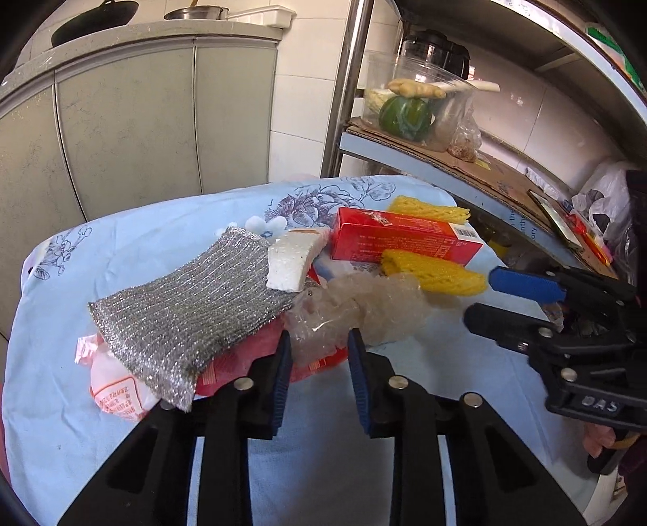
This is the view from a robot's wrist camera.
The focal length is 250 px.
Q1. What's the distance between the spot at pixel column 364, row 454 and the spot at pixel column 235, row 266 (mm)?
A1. 132 millimeters

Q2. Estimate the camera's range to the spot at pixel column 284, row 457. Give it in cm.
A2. 10.1 centimeters

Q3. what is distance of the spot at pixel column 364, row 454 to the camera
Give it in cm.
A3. 10.7 centimeters

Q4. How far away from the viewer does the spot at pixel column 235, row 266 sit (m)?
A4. 0.146 meters

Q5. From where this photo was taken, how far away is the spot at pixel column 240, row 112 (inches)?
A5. 27.2 inches

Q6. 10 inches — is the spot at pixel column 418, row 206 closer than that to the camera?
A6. Yes

